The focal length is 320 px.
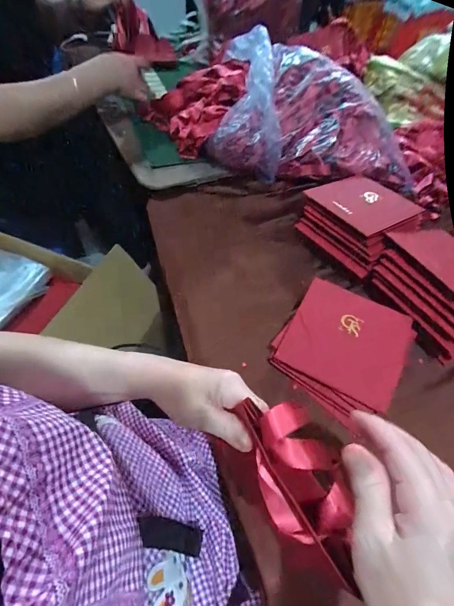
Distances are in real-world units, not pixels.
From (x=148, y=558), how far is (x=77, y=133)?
707 millimetres

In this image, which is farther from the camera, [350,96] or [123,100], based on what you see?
[123,100]

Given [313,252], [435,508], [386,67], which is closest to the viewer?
[435,508]

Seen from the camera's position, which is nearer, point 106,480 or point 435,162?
point 106,480

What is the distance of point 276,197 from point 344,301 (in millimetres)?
257

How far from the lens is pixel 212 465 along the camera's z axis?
1.389 feet

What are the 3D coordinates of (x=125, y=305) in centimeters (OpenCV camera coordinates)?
(-30.5, 0.7, 97.0)

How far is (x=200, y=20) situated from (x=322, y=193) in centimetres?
94.9

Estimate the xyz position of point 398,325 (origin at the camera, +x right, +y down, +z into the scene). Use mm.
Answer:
(220, 29, 416)

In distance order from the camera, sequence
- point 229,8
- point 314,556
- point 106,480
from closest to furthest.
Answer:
1. point 106,480
2. point 314,556
3. point 229,8

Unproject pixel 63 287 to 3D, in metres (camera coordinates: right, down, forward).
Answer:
(-0.429, -0.040, 0.851)

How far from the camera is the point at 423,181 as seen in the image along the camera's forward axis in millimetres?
638

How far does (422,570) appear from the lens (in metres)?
0.169

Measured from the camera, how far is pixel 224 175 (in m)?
0.616

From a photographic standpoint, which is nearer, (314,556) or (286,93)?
(314,556)

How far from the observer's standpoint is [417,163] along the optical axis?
0.666m

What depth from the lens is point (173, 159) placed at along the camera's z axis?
63.8 centimetres

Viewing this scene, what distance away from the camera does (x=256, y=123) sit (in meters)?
0.556

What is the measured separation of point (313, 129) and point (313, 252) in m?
0.237

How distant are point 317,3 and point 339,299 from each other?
1021 mm

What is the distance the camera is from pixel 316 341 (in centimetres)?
42.4

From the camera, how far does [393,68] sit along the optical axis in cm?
92.9

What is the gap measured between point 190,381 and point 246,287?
0.285 m
